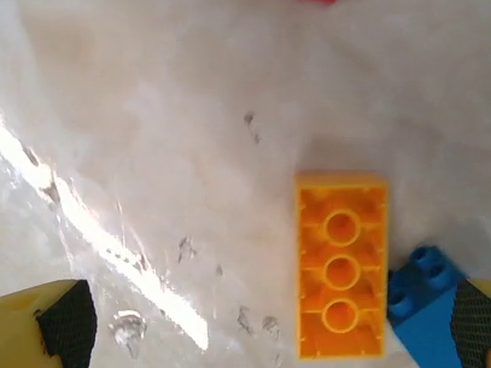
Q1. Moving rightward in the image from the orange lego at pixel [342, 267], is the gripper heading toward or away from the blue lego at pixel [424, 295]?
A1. toward

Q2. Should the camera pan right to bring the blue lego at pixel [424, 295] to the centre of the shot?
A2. yes

